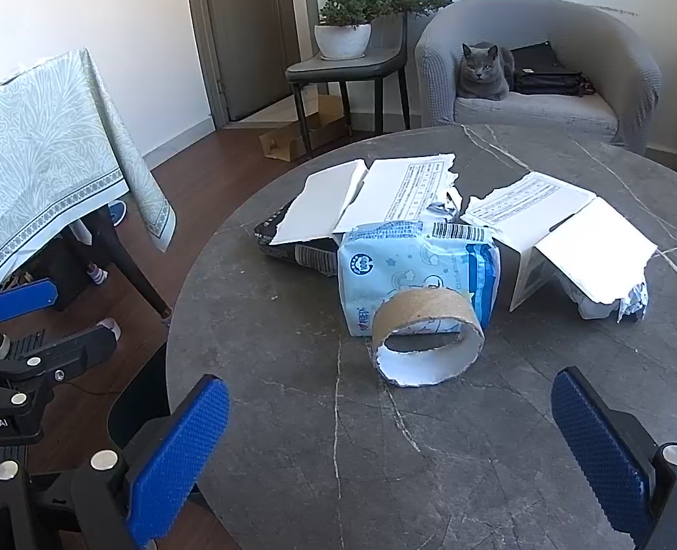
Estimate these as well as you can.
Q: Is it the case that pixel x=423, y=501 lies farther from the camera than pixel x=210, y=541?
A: no
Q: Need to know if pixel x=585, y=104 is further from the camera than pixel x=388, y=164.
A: yes
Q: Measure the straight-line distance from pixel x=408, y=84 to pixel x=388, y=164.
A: 160.5 cm
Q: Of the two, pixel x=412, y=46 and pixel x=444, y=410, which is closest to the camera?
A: pixel x=444, y=410
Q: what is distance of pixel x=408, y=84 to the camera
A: 162.9 cm
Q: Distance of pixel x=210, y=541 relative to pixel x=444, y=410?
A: 64.4 cm
